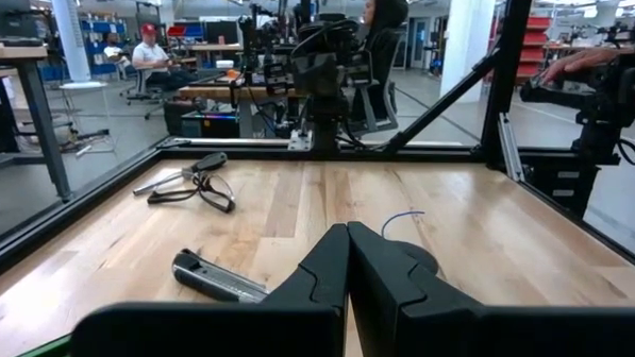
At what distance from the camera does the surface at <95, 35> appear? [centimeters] 471.4
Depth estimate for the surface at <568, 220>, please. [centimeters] 50.6
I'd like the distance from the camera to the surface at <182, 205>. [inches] 21.3
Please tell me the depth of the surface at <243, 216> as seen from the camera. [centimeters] 51.1
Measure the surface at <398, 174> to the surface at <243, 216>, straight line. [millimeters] 320
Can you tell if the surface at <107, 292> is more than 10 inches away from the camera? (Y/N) Y
